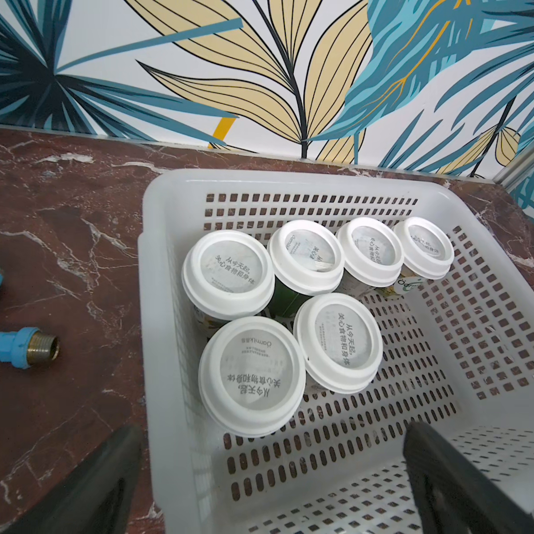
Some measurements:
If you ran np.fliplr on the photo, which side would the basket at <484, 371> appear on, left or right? left
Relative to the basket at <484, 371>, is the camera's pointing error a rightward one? no
